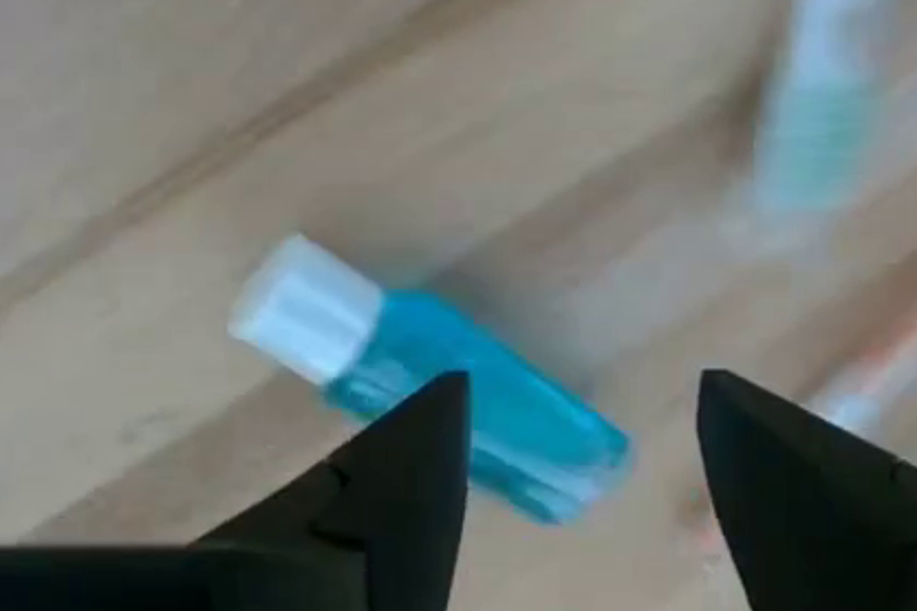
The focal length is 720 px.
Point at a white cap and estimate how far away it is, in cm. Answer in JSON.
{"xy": [311, 303], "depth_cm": 13.1}
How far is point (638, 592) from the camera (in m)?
0.211
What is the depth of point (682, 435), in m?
0.187
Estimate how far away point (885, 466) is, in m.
0.073
